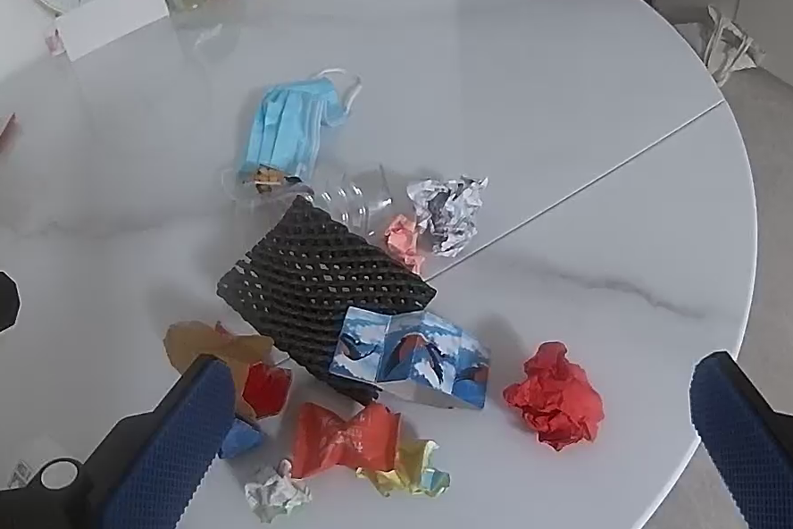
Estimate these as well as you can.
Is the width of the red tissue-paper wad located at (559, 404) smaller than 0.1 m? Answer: Yes
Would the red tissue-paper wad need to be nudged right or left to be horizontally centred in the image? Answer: Left
